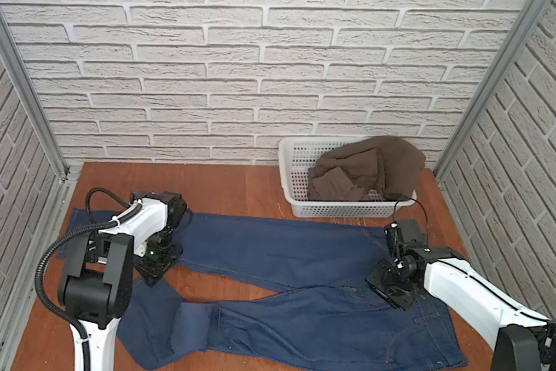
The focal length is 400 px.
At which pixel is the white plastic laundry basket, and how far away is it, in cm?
(297, 155), 123.1 cm
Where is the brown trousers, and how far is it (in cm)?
(377, 167), 113.0 cm
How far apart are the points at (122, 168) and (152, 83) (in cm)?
31.5
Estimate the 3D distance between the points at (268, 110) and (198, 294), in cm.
54.4
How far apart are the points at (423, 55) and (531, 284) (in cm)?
60.2
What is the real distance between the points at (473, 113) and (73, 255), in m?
1.08
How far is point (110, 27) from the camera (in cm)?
93.4
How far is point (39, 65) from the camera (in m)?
1.01
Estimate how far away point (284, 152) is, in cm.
117.9
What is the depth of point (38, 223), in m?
1.14
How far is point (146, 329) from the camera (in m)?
0.91
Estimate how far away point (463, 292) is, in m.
0.57
